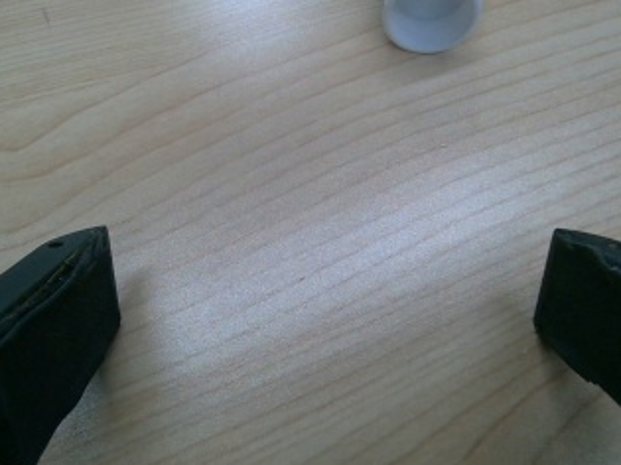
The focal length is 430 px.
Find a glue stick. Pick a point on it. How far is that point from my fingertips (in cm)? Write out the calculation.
Where the fingertips would meet: pixel (320, 261), depth ≈ 11.2 cm
Glue stick: pixel (432, 22), depth ≈ 11.7 cm
Forward = object depth − fingertip depth = 11.7 − 11.2 = 0.5 cm
Right of the fingertips ≈ 3.1 cm
Down from the fingertips ≈ -6.5 cm
Straight-line distance = √(forward² + right² + down²) = √(0.5² + 3.1² + (-6.5)²) = 7.2 cm
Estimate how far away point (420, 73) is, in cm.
12.3
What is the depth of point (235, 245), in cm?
10.2
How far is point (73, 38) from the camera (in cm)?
13.0
